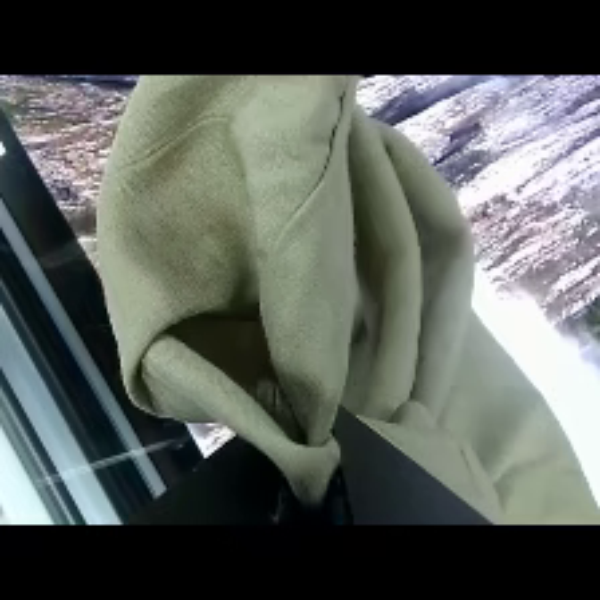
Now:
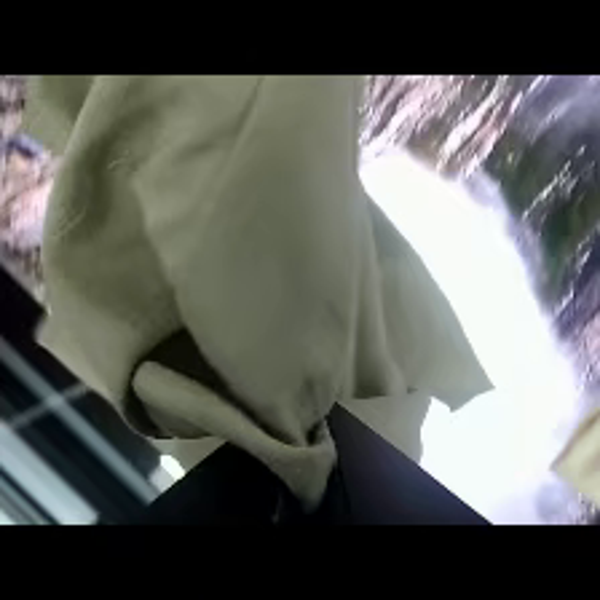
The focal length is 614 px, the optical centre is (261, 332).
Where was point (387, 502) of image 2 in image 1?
on the gripper
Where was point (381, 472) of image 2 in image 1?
on the gripper
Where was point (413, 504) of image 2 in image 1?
on the gripper
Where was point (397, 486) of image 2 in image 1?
on the gripper
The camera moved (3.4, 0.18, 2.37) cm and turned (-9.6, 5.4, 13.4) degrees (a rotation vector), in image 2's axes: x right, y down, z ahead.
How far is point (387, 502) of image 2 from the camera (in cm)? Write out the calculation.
Match in image 1: it moves with the camera, so can't triangulate
Depth by eye ≈ 10.9 cm
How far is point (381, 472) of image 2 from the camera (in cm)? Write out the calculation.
Match in image 1: it moves with the camera, so can't triangulate
Depth by eye ≈ 12.1 cm
